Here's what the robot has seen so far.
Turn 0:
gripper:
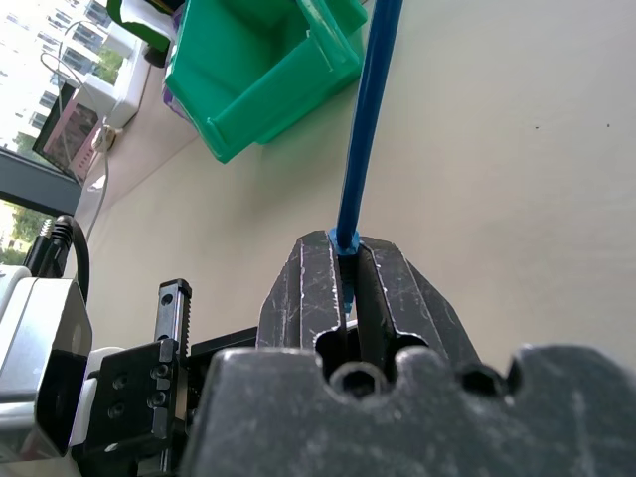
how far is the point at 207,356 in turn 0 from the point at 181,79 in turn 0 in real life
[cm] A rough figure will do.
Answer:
roughly 19 centimeters
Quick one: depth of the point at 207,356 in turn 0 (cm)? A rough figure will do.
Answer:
roughly 16 centimeters
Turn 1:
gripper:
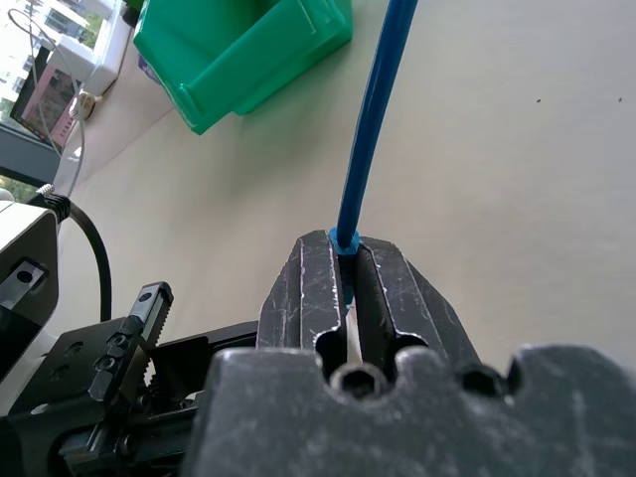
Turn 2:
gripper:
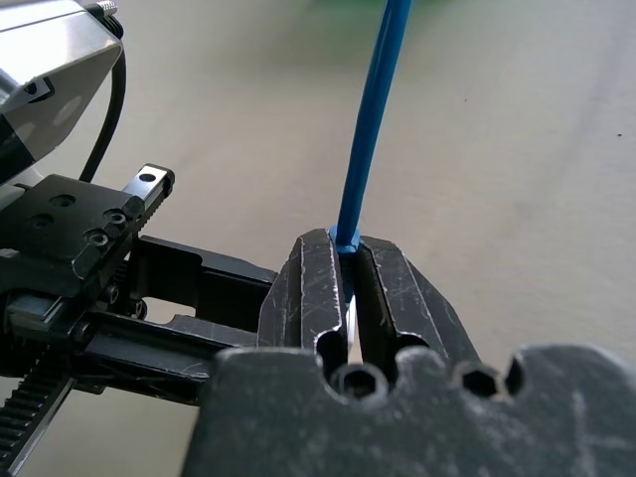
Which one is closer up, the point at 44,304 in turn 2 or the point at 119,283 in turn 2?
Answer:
the point at 44,304 in turn 2
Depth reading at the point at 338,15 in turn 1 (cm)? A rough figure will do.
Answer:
roughly 19 centimeters
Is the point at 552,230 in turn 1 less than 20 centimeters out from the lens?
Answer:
yes
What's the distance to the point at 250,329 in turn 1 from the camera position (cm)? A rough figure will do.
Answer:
roughly 15 centimeters
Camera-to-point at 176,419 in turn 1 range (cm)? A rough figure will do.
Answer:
roughly 11 centimeters
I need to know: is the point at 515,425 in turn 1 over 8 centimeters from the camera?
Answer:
no
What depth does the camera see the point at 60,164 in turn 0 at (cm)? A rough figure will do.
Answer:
roughly 108 centimeters
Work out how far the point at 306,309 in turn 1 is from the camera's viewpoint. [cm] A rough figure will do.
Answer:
roughly 6 centimeters
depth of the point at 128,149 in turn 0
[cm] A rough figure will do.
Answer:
roughly 59 centimeters
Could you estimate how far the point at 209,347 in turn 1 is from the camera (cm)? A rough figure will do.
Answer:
roughly 15 centimeters
